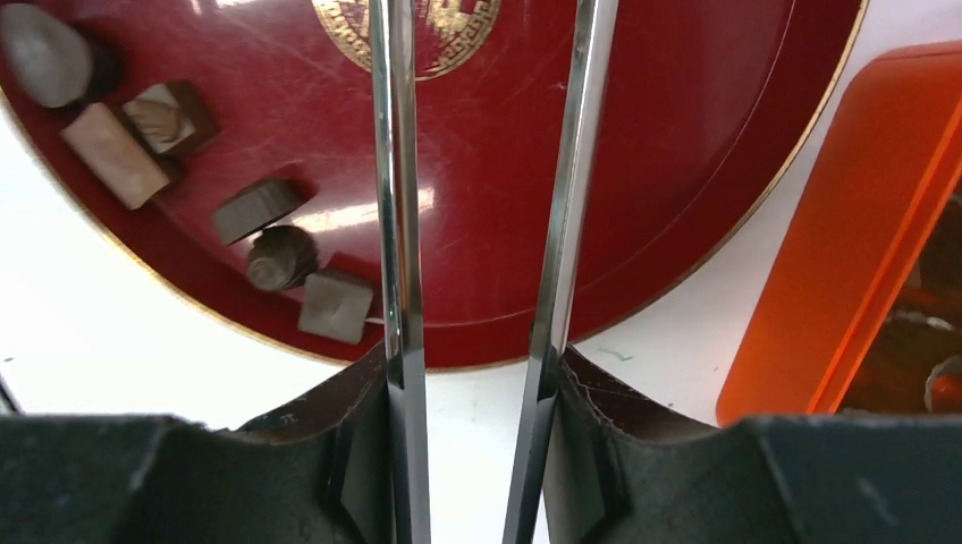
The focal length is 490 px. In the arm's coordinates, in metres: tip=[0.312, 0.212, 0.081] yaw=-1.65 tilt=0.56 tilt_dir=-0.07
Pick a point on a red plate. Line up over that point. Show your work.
Red plate: pixel (723, 65)
Spot straight below the gripper: (476, 262)
Error right in the image ≈ 0.093 m
Error up in the image ≈ 0.079 m
Image right, in the arm's axes = (cos(yaw), sin(yaw)) = (cos(-1.65), sin(-1.65)) = (-0.079, -0.997)
Image up, in the arm's axes = (-sin(yaw), cos(yaw)) = (0.997, -0.079)
Move = error right × image right + error up × image up = 0.093 × (-0.079, -0.997) + 0.079 × (0.997, -0.079) = (0.071, -0.099) m
Goal = tip + move = (0.312, 0.212) + (0.071, -0.099) = (0.383, 0.113) m
Length of the move = √(0.071² + (-0.099)²) = 0.122 m
Lined up before the move (within 0.02 m)? 0.122 ≥ 0.02, so no
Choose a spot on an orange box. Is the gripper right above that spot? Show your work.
Orange box: pixel (886, 172)
Spot straight below the gripper: (476, 262)
Error right in the image ≈ 0.138 m
Error up in the image ≈ 0.043 m
Image right, in the arm's axes = (cos(yaw), sin(yaw)) = (cos(-1.65), sin(-1.65)) = (-0.079, -0.997)
Image up, in the arm's axes = (-sin(yaw), cos(yaw)) = (0.997, -0.079)
Move = error right × image right + error up × image up = 0.138 × (-0.079, -0.997) + 0.043 × (0.997, -0.079) = (0.032, -0.141) m
Goal = tip + move = (0.312, 0.212) + (0.032, -0.141) = (0.344, 0.071) m
Length of the move = √(0.032² + (-0.141)²) = 0.145 m
Lined up (within 0.02 m)? 0.145 ≥ 0.02, so no
